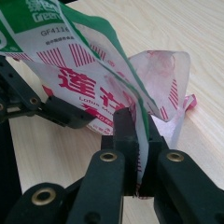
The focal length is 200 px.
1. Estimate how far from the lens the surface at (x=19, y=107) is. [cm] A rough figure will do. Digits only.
15
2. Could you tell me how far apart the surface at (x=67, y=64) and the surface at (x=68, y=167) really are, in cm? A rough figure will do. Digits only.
11
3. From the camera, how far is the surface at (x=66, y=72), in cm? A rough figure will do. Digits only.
14
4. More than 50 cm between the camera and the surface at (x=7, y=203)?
no
